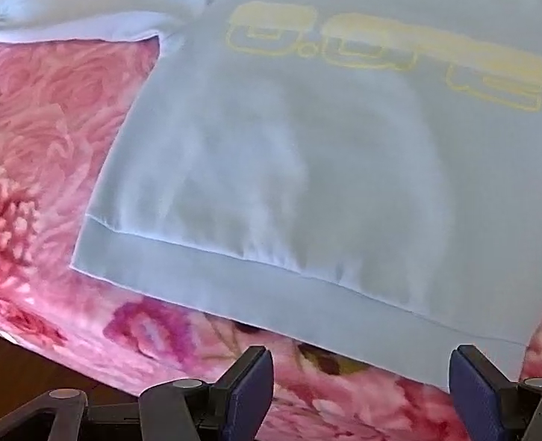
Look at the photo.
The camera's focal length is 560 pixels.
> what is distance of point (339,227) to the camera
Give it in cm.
About 48.2 cm
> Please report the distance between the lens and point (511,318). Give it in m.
About 0.412 m
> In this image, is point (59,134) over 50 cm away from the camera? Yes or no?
Yes
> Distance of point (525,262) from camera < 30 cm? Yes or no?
No
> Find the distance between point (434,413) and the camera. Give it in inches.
About 16.1 in
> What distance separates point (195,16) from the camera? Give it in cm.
About 63.8 cm
